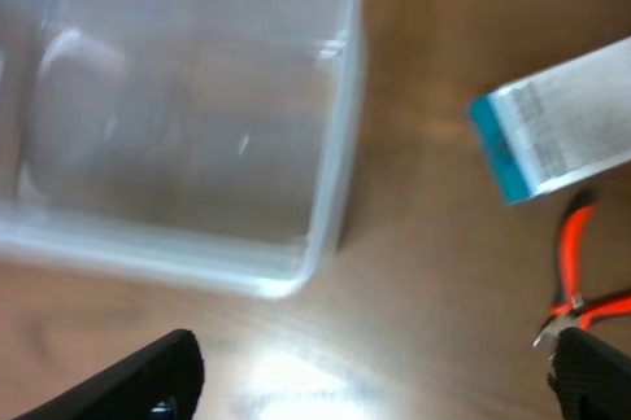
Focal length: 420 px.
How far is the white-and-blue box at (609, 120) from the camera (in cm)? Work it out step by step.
Actual size ~ 7.3 cm
Edges: (584, 56), (625, 161)
Size in pixels = sqrt((625 - 584)**2 + (161 - 56)**2) = 113 px
Depth = focal length * actual size / size in pixels = 420 * 7.3 / 113 = 27.1 cm
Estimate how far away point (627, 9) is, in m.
0.291
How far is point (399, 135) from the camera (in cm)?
30.9
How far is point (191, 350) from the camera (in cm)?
9.3
